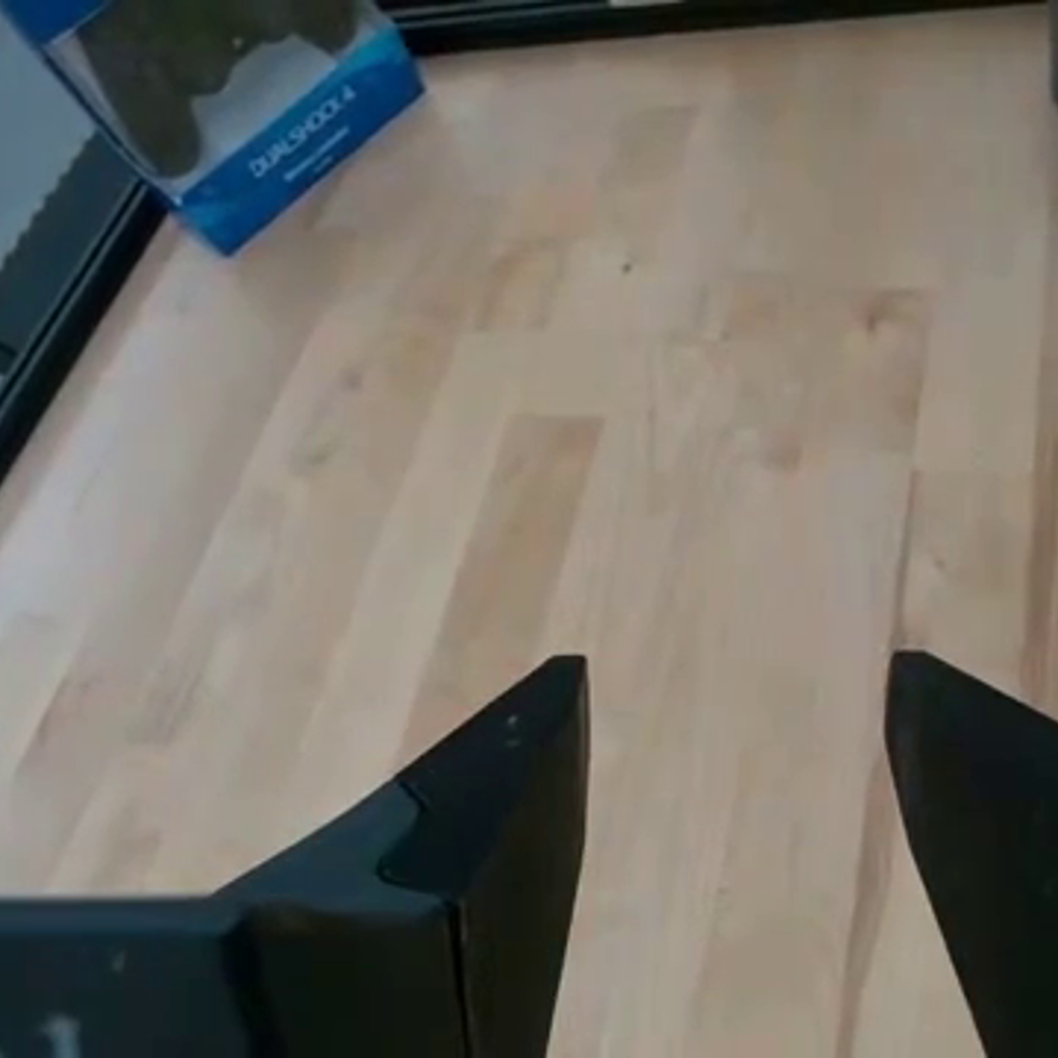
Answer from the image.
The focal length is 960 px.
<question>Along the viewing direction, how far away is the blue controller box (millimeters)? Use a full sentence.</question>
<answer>Looking through the camera, the blue controller box is about 547 mm away.</answer>
